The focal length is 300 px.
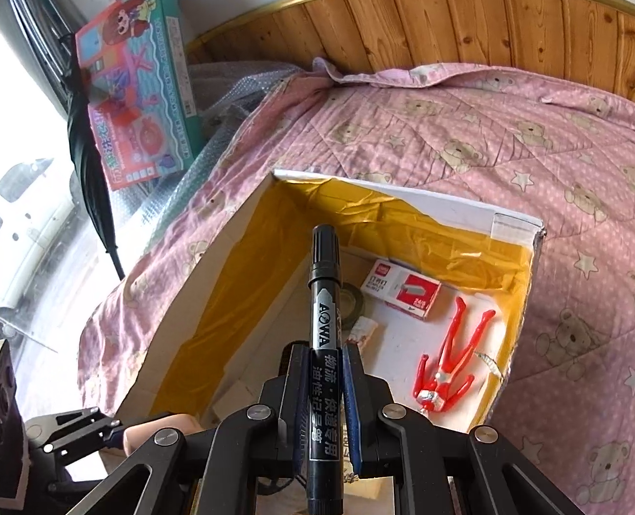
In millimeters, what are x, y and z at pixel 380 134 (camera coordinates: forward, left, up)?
(411, -92, 182)

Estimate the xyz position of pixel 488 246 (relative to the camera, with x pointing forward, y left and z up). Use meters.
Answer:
(0.187, -0.119, 0.009)

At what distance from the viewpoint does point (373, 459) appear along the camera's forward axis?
60 millimetres

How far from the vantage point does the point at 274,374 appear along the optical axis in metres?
0.278

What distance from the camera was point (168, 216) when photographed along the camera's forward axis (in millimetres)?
532

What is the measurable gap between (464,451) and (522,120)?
454mm

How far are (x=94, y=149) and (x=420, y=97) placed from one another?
65.8cm

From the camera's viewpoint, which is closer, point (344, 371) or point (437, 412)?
point (344, 371)

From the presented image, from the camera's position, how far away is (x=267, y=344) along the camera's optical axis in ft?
0.980

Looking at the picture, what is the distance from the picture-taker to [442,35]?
1.225 ft

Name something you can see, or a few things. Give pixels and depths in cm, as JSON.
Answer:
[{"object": "black marker", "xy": [325, 367], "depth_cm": 10.6}]

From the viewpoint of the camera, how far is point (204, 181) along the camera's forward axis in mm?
541

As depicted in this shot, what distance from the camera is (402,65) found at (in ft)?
1.546

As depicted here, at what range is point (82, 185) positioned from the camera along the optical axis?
48.3 centimetres

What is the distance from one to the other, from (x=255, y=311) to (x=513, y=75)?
0.515m

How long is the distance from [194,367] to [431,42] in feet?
1.917

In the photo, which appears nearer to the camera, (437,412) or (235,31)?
(437,412)

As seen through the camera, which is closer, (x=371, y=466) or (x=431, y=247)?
(x=371, y=466)
